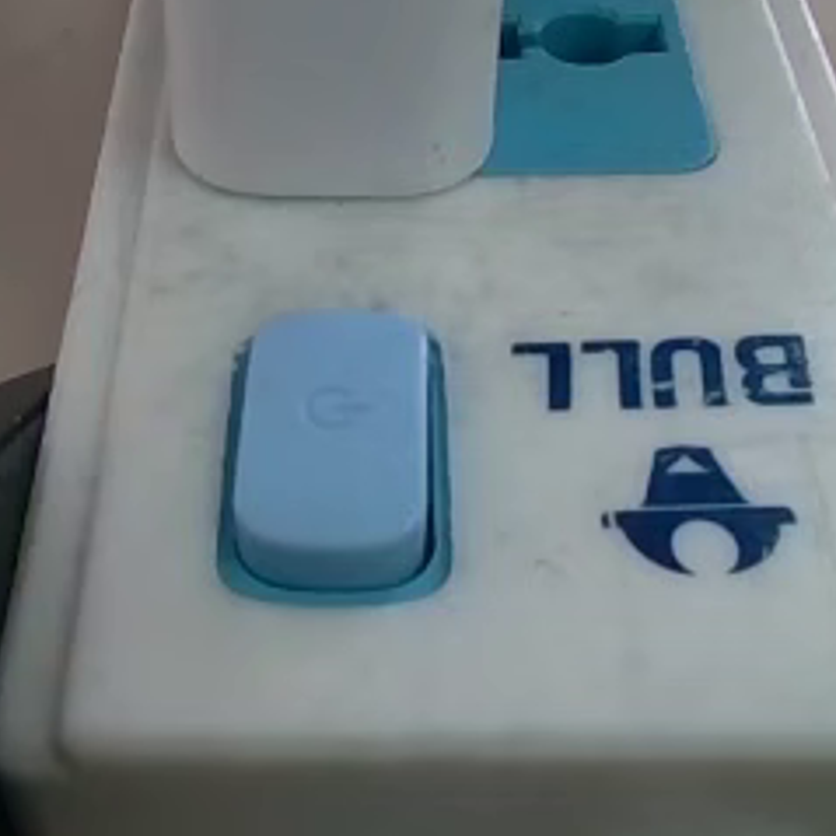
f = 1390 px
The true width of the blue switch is 12 millimeters.
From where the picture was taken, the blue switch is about 81 millimeters away.
